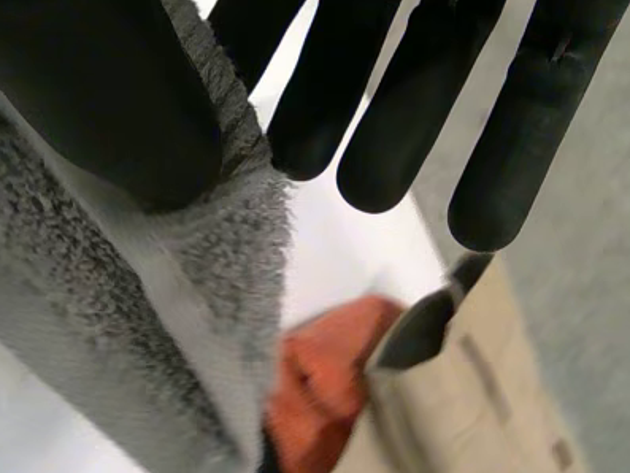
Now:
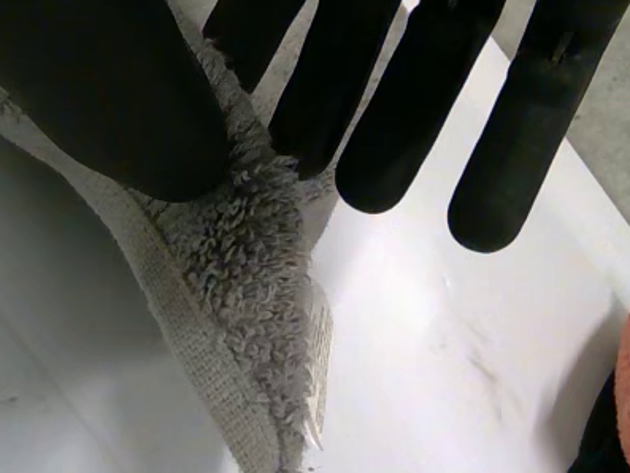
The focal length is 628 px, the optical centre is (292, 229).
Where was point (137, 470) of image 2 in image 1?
out of view
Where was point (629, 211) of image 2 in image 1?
[432, 227]
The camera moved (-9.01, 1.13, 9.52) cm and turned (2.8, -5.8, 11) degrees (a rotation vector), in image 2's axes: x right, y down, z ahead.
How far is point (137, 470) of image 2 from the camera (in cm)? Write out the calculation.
Same point in image 1: out of view, so can't triangulate
Depth ≈ 14.8 cm
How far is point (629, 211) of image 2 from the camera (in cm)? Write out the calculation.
Same point in image 1: (432, 227)
Lens distortion: small
Corrected for the turn = (432, 227) rotated by (-2.8, 5.8, -11) degrees = (500, 224)
Parallax in x = 500 − 629 = -129 px
Pixels from centre = 500 − 292 = 208 px
Depth = (focal length × move right − pixels from centre × move ahead) ÷ parallax = (628 × (-9.01) − 208 × 9.52) ÷ (-129) = (-5658.28 − 1980.16) ÷ (-129) = -7638.44 ÷ (-129) = 59.2 cm
